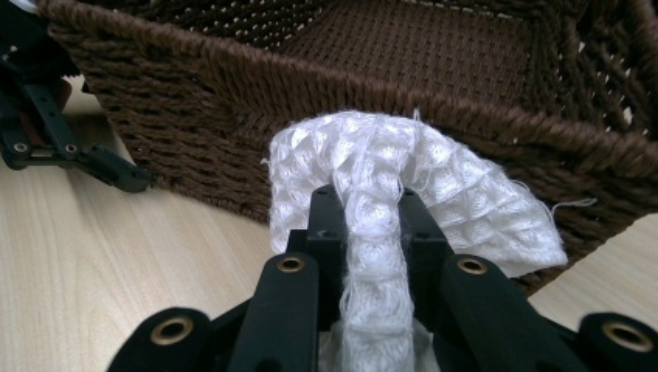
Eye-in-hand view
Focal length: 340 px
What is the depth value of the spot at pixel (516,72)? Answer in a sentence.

From where the picture was taken, the spot at pixel (516,72) is about 0.340 meters away.

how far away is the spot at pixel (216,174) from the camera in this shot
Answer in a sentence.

The z-distance from the camera to the spot at pixel (216,174) is 0.204 meters.

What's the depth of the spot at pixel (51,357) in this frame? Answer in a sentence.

From the look of it, the spot at pixel (51,357) is 0.170 meters from the camera.

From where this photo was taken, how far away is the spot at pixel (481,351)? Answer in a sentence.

From the viewpoint of this photo, the spot at pixel (481,351) is 0.051 meters away.

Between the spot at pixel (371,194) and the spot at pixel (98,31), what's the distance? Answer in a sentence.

The estimated distance from the spot at pixel (98,31) to the spot at pixel (371,194) is 0.144 meters.

